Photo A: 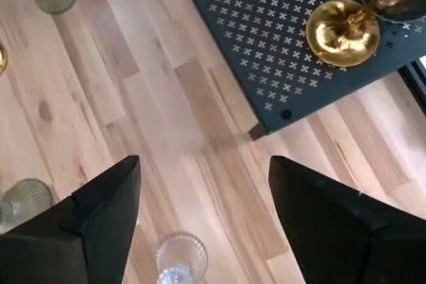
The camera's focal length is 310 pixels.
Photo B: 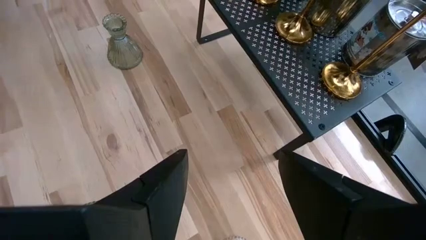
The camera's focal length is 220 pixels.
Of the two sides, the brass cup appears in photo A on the right.
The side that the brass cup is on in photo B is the right.
